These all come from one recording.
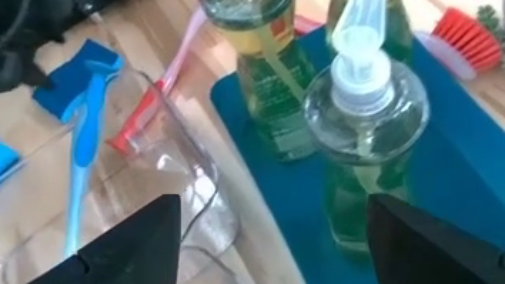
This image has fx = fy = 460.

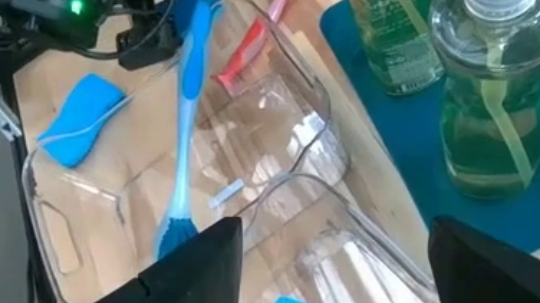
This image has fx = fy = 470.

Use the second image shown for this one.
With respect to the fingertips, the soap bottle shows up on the right side of the frame.
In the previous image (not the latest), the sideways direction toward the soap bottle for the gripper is right.
